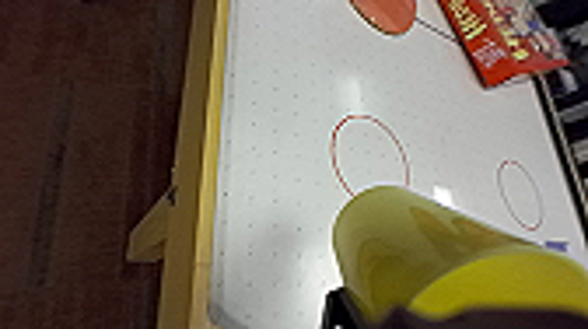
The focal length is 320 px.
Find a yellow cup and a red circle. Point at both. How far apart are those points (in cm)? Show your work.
Yellow cup: at (432, 264), depth ≈ 9.8 cm
Red circle: at (530, 229), depth ≈ 53.6 cm
Offset in the image plane ≈ 36.6 cm
Depth offset = 53.6 - 9.8 = 43.8 cm
Distance = sqrt(offset in the image plane^2 + depth offset^2) = sqrt(36.6^2 + 43.8^2) = 57.1 cm
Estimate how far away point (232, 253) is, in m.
0.27
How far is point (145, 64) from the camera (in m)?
1.10
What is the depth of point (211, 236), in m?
0.26
